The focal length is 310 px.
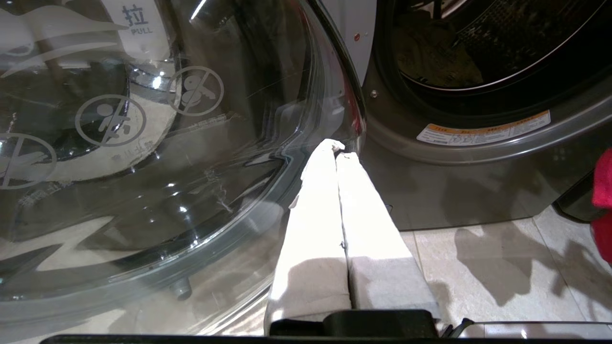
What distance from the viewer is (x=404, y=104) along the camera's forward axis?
0.50m

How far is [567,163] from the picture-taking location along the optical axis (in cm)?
63.3

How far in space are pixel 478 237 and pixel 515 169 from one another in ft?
0.79

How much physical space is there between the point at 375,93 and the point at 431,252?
477 mm

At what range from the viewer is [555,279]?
2.384ft

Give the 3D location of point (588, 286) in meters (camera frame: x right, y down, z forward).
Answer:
(0.654, 0.260, 0.715)

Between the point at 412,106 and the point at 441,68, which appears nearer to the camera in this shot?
the point at 412,106

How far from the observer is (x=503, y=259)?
0.76 metres

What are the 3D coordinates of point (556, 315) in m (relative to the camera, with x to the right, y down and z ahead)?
(0.554, 0.311, 0.680)

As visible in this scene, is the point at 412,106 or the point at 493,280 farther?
the point at 493,280

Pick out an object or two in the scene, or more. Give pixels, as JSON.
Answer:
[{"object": "door glass", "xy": [144, 144]}]

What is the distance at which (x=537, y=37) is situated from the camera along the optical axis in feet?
1.93

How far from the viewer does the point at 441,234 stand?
0.80 metres

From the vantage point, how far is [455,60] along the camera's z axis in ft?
2.29

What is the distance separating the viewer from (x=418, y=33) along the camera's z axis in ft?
2.28

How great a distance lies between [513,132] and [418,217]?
0.893ft

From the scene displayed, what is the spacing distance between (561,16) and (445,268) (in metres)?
0.56
